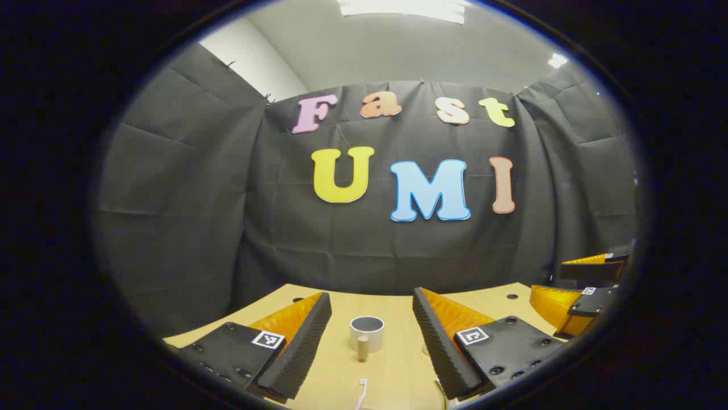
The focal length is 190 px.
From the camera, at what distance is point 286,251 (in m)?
0.786

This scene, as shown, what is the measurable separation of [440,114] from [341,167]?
560 mm

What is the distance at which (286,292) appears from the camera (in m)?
0.655

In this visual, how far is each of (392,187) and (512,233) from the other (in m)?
0.634

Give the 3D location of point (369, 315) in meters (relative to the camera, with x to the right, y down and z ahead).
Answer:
(0.016, 0.400, 0.508)

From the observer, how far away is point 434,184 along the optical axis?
69.1cm

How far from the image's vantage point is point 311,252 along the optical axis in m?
0.767

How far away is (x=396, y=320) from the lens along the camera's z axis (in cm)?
46.5

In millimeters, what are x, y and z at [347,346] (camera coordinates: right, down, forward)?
(-42, 394, 332)

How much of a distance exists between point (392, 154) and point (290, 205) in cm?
52.6

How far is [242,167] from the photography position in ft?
2.755

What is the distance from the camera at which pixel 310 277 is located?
761mm

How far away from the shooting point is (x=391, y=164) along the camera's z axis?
74.0cm

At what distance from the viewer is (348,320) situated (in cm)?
47.3

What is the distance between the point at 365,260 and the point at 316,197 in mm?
375

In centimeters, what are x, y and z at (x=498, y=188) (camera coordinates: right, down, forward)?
(59.4, -10.0, 64.5)

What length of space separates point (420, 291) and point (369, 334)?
1.033ft

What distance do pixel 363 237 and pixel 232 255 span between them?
0.738 m
